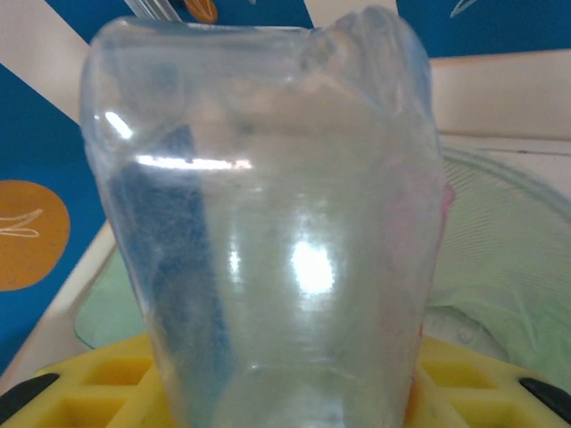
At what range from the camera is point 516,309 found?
10.71 inches

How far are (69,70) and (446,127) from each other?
0.587 m

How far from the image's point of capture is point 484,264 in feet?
0.894

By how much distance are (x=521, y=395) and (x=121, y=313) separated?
56.9 cm

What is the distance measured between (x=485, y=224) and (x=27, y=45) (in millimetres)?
579

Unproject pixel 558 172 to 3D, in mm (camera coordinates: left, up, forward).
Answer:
(-358, 54, 451)

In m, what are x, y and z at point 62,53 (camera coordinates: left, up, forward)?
(0.319, 0.232, 0.499)

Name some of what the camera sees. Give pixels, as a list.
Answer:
- clear bottle [268, 223]

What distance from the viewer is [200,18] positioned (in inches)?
23.09

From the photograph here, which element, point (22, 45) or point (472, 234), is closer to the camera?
point (472, 234)

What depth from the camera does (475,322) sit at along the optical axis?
393mm

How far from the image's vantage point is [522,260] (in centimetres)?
22.3

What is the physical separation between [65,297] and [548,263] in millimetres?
639

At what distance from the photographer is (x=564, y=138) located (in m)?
0.481

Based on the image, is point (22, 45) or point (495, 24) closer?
point (495, 24)

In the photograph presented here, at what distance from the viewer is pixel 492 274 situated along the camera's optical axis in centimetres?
27.1

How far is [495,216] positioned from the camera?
0.715ft

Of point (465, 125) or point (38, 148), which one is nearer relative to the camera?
point (38, 148)
